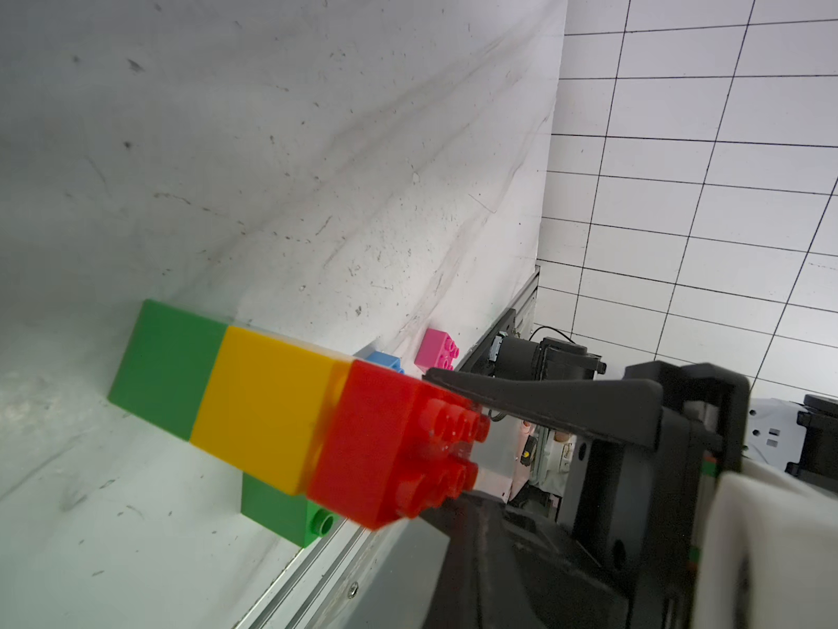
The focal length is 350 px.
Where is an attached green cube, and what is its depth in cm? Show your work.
Pixel: (291, 516)
Edge pixels: (242, 488), (325, 534)
Size in pixels = sqrt((325 - 242)^2 + (534 - 488)^2) = 95 px
Real size: about 4.4 cm
Distance from the camera = focal length * real size / size in pixels = 350 * 4.4 / 95 = 16.2 cm
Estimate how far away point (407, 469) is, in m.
0.084
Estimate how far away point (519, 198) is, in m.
0.510
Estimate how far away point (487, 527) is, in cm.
8.2
